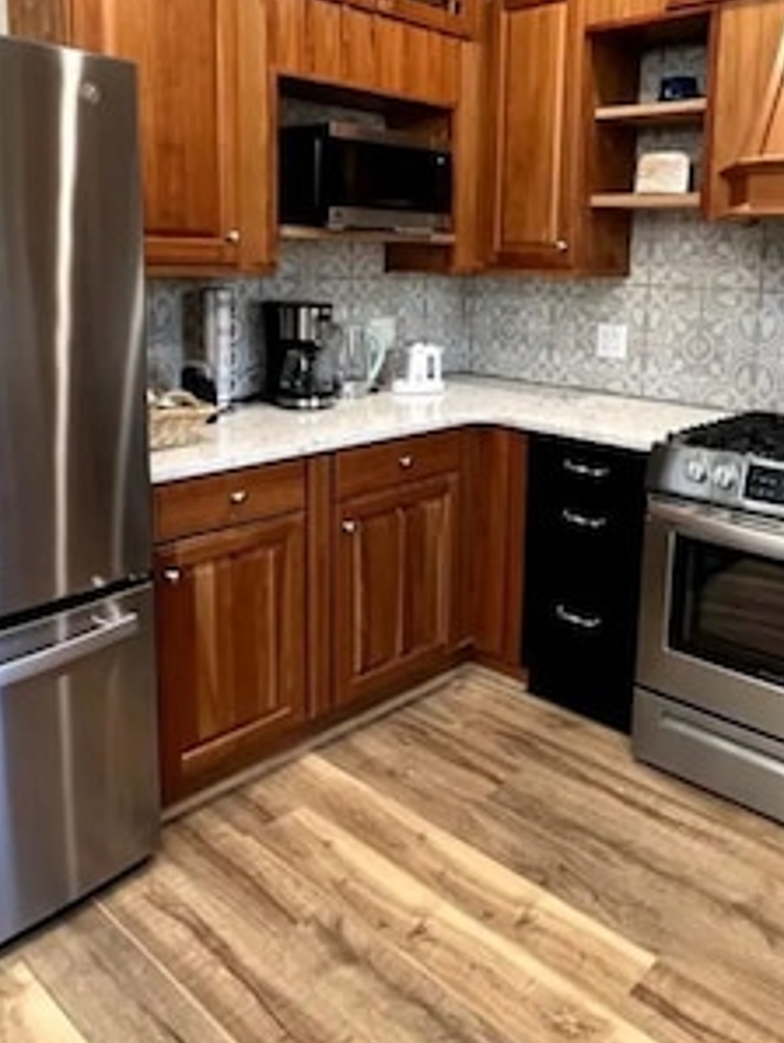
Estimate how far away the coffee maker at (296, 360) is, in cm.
298.8
